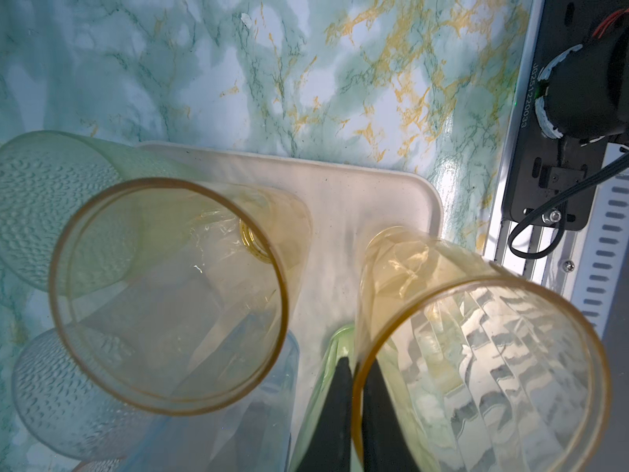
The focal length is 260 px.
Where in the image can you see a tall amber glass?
[481, 368]

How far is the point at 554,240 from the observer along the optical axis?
7.71 inches

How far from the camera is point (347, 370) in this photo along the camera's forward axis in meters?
0.086

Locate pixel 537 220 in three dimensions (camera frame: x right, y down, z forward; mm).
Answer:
(189, -12, 197)

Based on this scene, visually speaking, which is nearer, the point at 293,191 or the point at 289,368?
the point at 293,191

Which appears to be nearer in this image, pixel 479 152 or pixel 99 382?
pixel 99 382

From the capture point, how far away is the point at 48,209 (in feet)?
0.491

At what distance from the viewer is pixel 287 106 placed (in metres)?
0.219

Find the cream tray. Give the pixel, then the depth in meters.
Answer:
(370, 188), 0.219 meters

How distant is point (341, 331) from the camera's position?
0.817 feet

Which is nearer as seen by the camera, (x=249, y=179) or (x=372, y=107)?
(x=372, y=107)

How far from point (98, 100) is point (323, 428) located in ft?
0.949

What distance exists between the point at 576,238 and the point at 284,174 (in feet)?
0.864

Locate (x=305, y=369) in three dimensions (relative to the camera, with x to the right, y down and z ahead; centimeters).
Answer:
(-0.6, 11.7, 26.2)

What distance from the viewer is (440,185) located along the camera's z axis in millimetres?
213

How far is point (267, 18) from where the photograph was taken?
0.208m

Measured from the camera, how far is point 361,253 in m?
0.232

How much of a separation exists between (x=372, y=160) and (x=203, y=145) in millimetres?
143

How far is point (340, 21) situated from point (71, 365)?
10.57 inches
